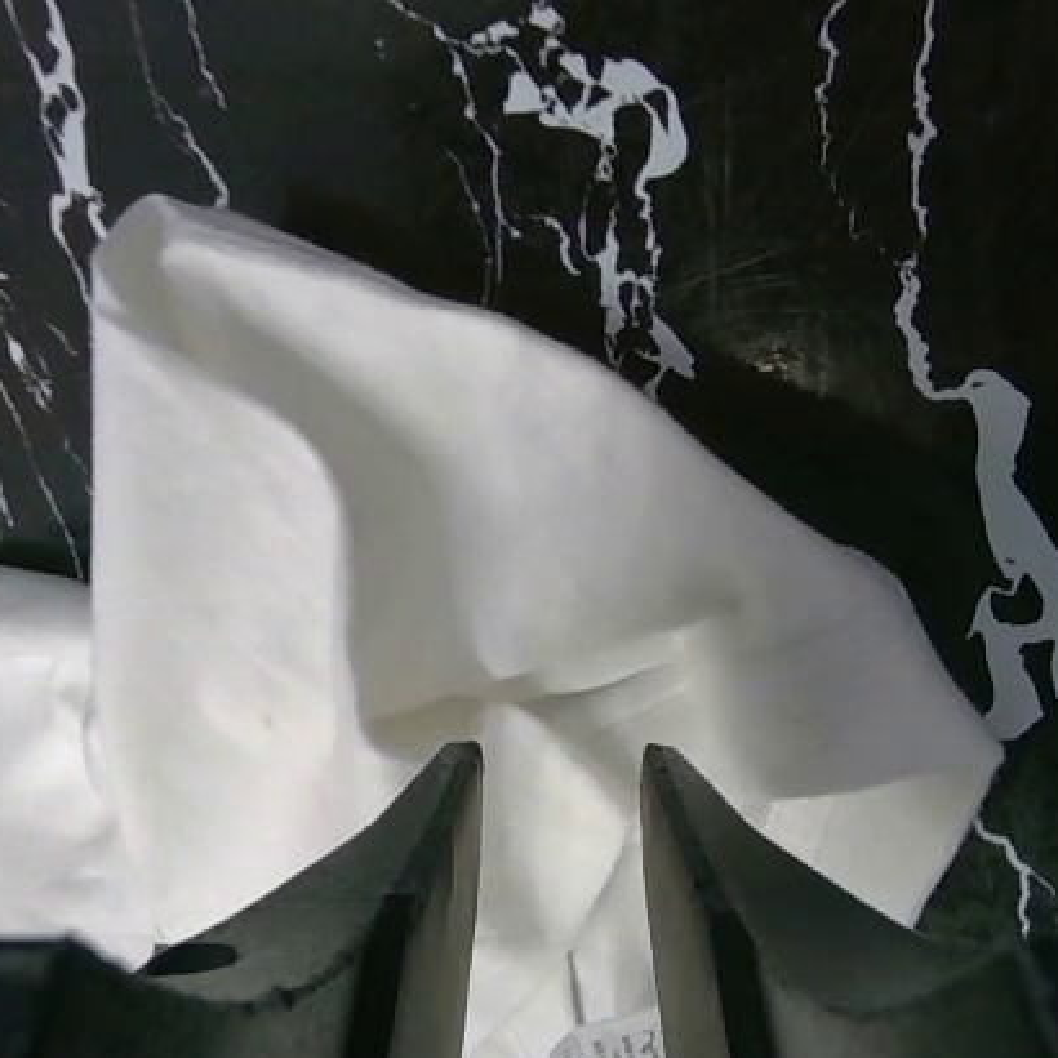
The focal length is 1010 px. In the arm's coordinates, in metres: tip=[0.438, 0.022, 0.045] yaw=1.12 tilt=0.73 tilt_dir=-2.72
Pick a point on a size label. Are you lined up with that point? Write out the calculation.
Size label: pixel (607, 1056)
Where the gripper would land if lowered vertically: (648, 691)
Error right in the image ≈ -0.004 m
Error up in the image ≈ -0.081 m
Image right, in the arm's axes = (cos(yaw), sin(yaw)) = (cos(1.12), sin(1.12)) = (0.436, 0.900)
Image up, in the arm's axes = (-sin(yaw), cos(yaw)) = (-0.900, 0.436)
Move = error right * image right + error up * image up = -0.004 * (0.436, 0.900) + (-0.081) * (-0.900, 0.436) = (0.071, -0.039) m
Target = tip + move = (0.438, 0.022) + (0.071, -0.039) = (0.509, -0.017) m
Distance to move = sqrt(0.071^2 + (-0.039)^2) = 0.081 m
Lined up (within 0.02 m)? 0.081 >= 0.02, so no
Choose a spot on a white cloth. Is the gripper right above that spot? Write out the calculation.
White cloth: pixel (396, 530)
Where the gripper would land if lowered vertically: (648, 691)
Error right in the image ≈ -0.047 m
Error up in the image ≈ 0.022 m
Image right, in the arm's axes = (cos(yaw), sin(yaw)) = (cos(1.12), sin(1.12)) = (0.436, 0.900)
Image up, in the arm's axes = (-sin(yaw), cos(yaw)) = (-0.900, 0.436)
Move = error right * image right + error up * image up = -0.047 * (0.436, 0.900) + 0.022 * (-0.900, 0.436) = (-0.040, -0.033) m
Target = tip + move = (0.438, 0.022) + (-0.040, -0.033) = (0.398, -0.011) m
Distance to move = sqrt((-0.040)^2 + (-0.033)^2) = 0.052 m
Lined up (within 0.02 m)? 0.052 >= 0.02, so no
